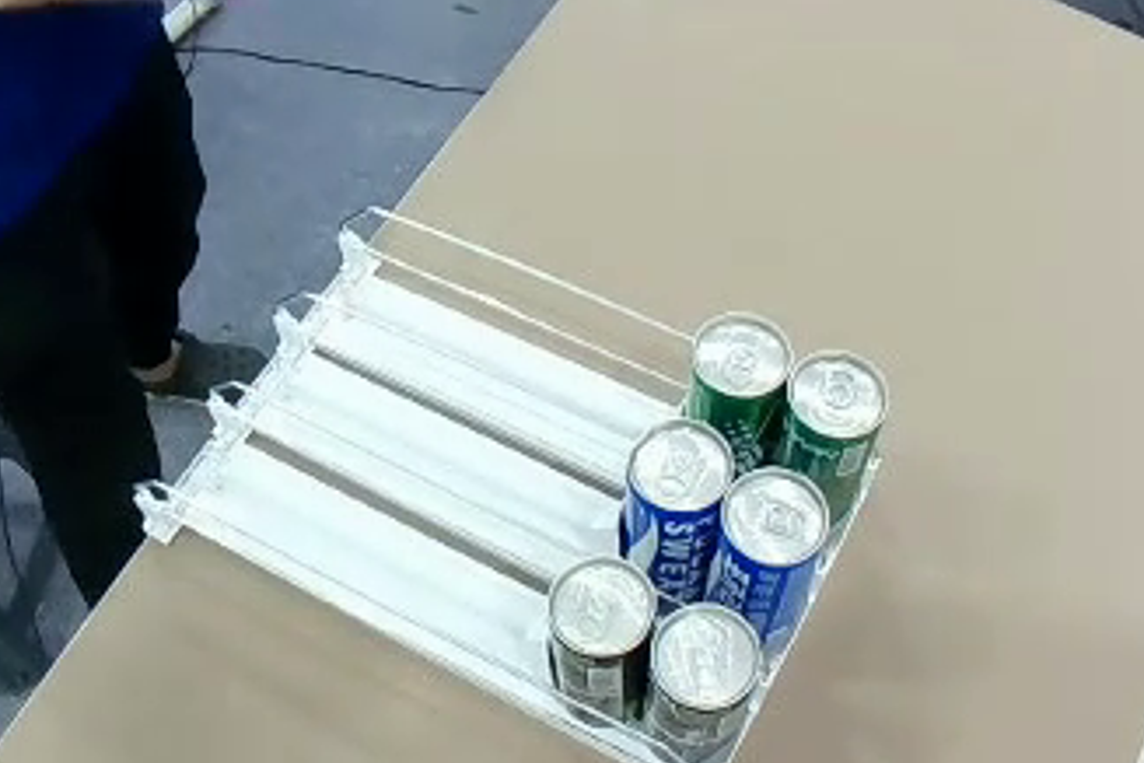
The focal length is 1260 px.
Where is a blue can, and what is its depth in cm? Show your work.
Pixel: (680, 470)
Endpoints: (624, 500), (715, 523)
Apparent size = sqrt((715 - 624)^2 + (523 - 500)^2) = 94 px
Physical size: about 4.6 cm
Depth = focal length * physical size / apparent size = 1260 * 4.6 / 94 = 61.7 cm
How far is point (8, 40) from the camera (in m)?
0.878
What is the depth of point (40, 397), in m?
1.157
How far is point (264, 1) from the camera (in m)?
2.293
